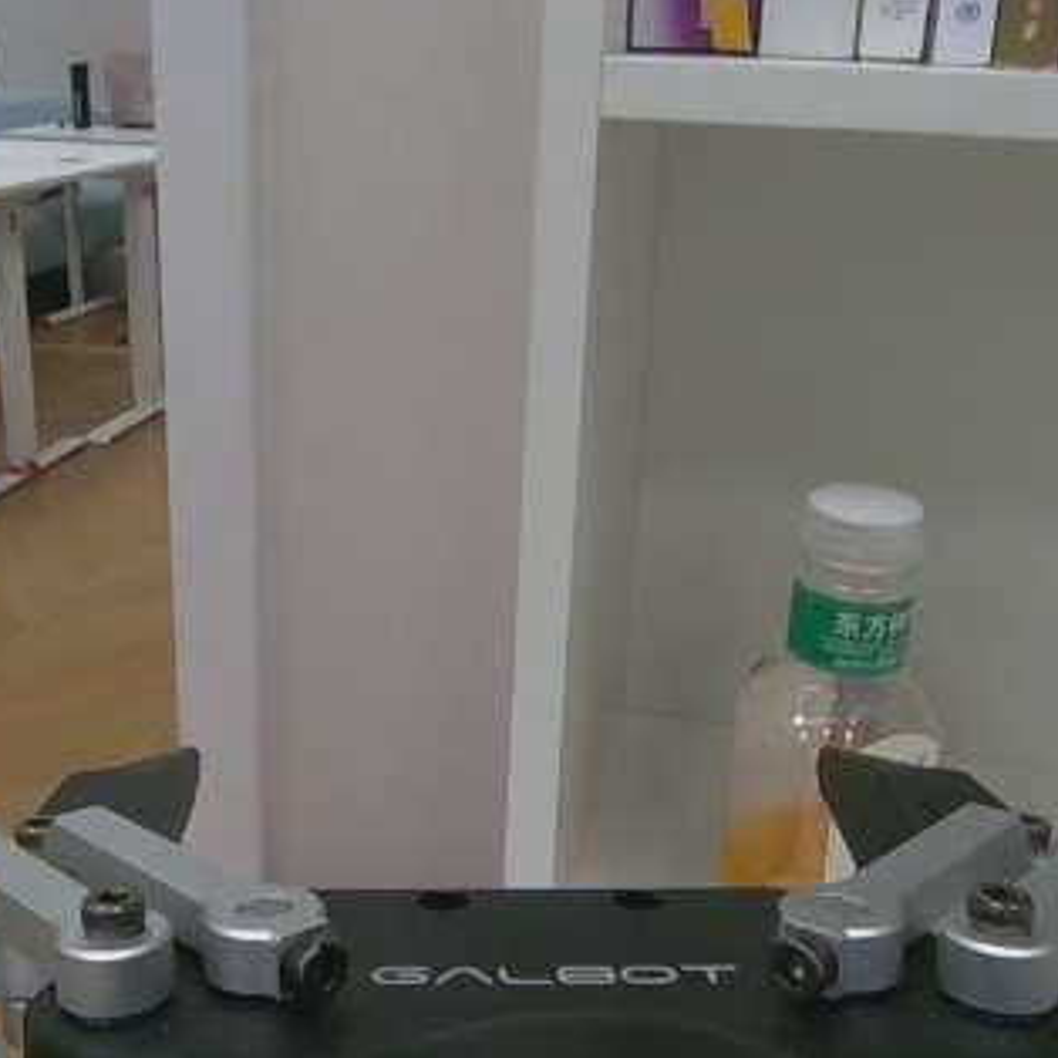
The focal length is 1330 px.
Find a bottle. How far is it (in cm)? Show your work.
Pixel: (837, 689)
Opposite edges: (746, 679), (920, 696)
Apparent size = √((920 − 746)² + (696 − 679)²) = 175 px
Actual size ≈ 6.0 cm
Distance = focal length × actual size / apparent size = 1330 × 6.0 / 175 = 45.6 cm
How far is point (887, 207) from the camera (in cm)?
61.1
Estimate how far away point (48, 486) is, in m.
3.099
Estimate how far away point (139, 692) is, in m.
2.226
